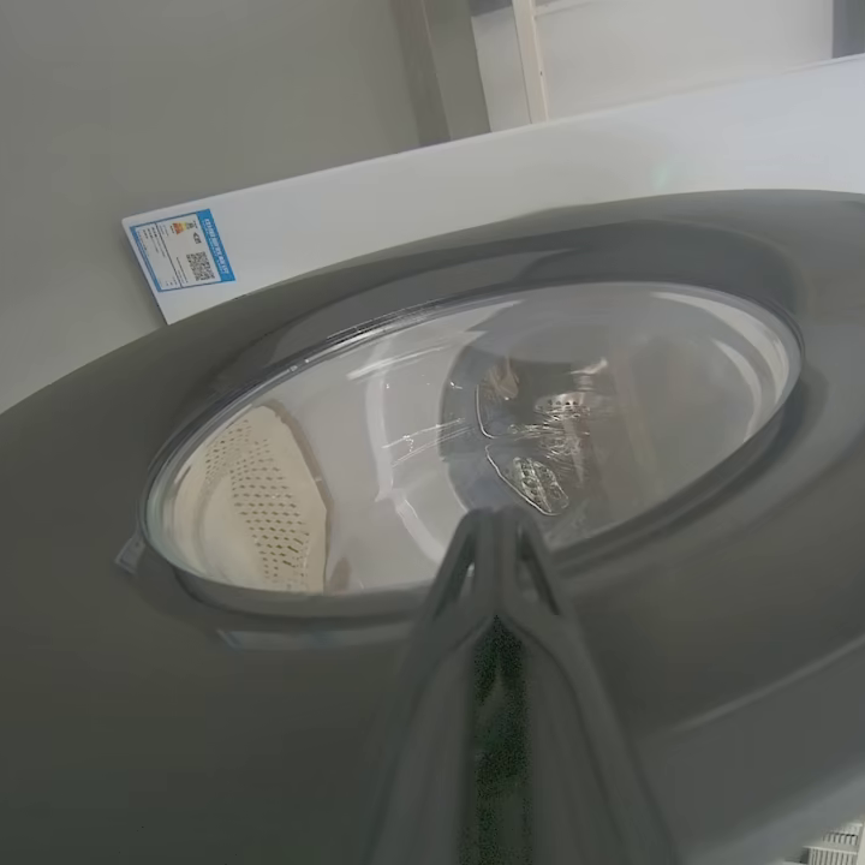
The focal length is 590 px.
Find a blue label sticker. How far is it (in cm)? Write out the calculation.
Pixel: (183, 250)
Endpoints: (172, 216), (188, 288)
Span in pixels = sqrt((188 - 172)^2 + (288 - 216)^2) = 74 px
Real span: about 6.9 cm
Distance from the camera = focal length * real span / span in pixels = 590 * 6.9 / 74 = 55.0 cm
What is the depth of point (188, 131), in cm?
61.2
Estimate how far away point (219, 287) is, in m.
0.569
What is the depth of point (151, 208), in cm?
57.8
